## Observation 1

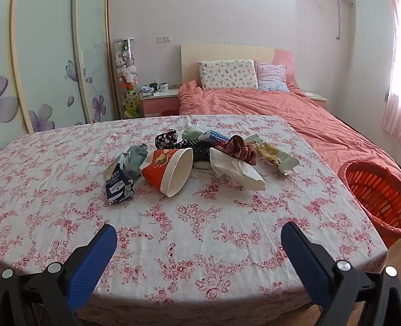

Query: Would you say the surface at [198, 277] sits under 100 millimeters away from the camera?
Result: Nope
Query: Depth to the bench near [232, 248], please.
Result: It's roughly 247 millimeters from the lens.
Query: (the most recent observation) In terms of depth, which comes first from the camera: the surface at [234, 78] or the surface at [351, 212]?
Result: The surface at [351, 212] is nearer.
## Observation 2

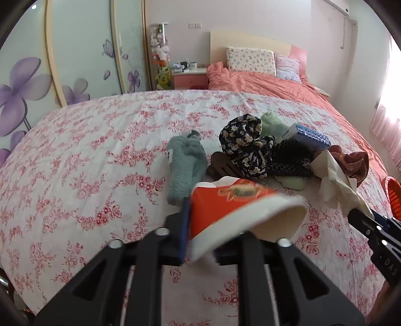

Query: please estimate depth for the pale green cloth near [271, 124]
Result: About 208 millimeters.
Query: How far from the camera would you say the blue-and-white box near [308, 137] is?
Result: 152 millimeters.
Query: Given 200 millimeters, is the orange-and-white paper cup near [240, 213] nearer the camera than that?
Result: Yep
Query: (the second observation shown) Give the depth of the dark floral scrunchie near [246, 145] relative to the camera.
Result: Maybe 165 millimeters.
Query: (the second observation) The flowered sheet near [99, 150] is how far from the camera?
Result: The flowered sheet near [99, 150] sits about 229 millimeters away.
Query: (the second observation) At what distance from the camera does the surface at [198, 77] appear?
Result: 1720 millimeters, roughly.
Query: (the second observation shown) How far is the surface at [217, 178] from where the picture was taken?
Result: I'd estimate 184 millimeters.
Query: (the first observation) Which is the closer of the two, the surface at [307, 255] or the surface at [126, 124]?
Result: The surface at [307, 255] is nearer the lens.
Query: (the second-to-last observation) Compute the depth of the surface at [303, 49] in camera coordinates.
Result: Maybe 2243 millimeters.
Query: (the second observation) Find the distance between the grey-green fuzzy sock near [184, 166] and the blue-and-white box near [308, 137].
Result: Roughly 153 millimeters.
